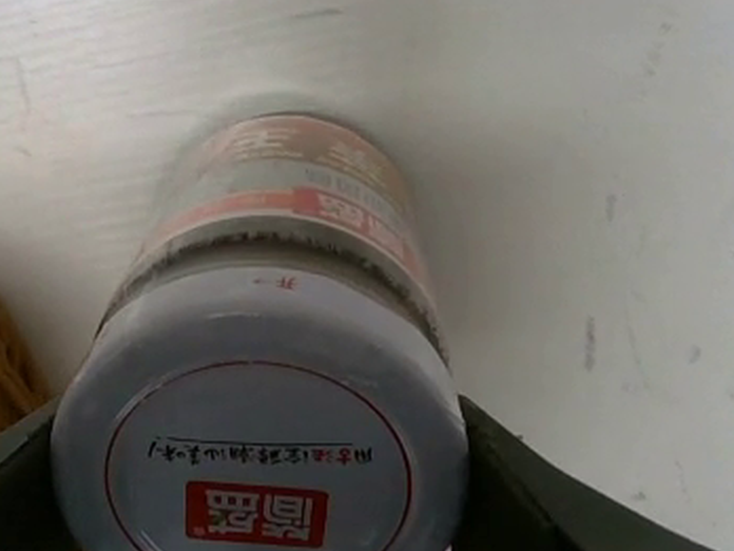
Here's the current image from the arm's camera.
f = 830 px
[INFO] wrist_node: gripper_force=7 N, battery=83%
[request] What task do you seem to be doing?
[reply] grasping a jar
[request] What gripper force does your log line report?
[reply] The log line reports a gripper force of 7 N.
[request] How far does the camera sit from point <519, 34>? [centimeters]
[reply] 18.9 cm
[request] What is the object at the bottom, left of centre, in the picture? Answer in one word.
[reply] jar
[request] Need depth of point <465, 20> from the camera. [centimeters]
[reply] 18.7 cm
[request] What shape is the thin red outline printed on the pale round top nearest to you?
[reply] a circle
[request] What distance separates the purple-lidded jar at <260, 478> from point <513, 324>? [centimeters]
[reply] 11.8 cm
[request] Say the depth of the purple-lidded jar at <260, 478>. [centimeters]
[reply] 11.6 cm
